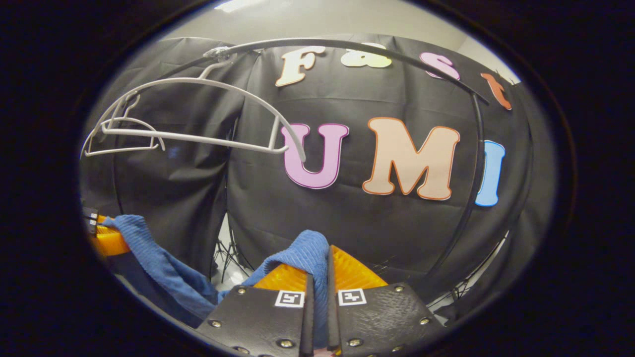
Query: How much distance separates the camera from point (443, 135)? A rough figure will do. Spell it out.
Result: Forty-one centimetres.
Query: How much distance separates the camera from point (318, 95)? A rough figure will do. Spell it out.
Result: Fifty-eight centimetres.
Query: How much distance separates the camera from point (356, 189)? A rough figure will do. Spell it out.
Result: Fifty-eight centimetres.
